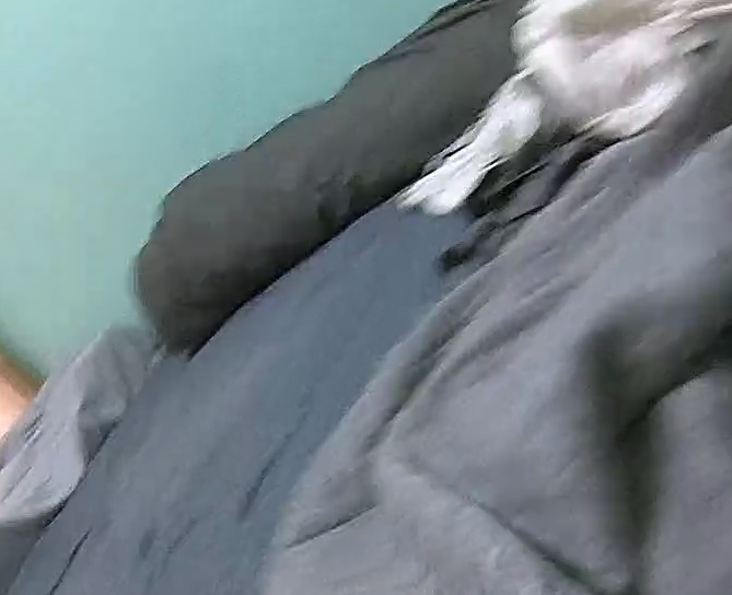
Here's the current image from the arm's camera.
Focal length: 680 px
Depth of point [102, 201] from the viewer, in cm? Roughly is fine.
158 centimeters

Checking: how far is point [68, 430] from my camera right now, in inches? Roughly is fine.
52 inches

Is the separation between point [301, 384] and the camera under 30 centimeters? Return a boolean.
False

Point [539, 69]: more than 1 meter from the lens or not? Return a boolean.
False

